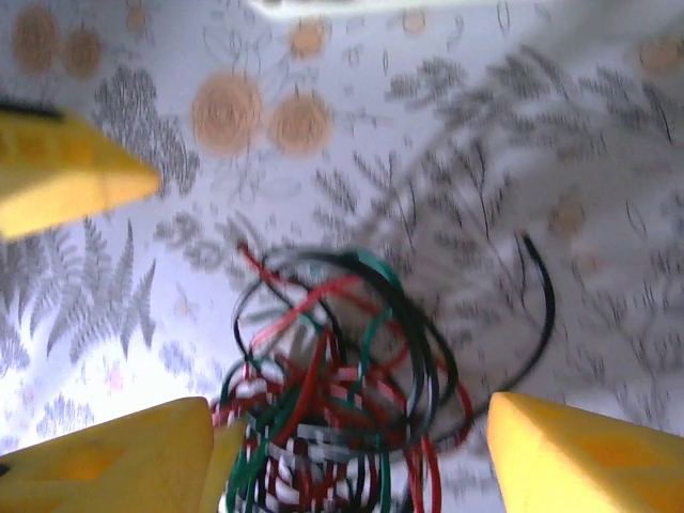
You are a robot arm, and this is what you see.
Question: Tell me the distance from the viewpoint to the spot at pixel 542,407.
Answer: 8.0 centimetres.

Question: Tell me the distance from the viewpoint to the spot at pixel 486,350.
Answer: 16.9 centimetres.

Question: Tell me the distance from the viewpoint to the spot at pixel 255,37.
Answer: 19.7 centimetres.

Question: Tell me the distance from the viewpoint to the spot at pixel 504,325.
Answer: 16.7 centimetres.

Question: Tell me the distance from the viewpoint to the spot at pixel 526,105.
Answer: 15.9 centimetres.

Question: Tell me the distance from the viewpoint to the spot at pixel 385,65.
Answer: 17.6 centimetres.

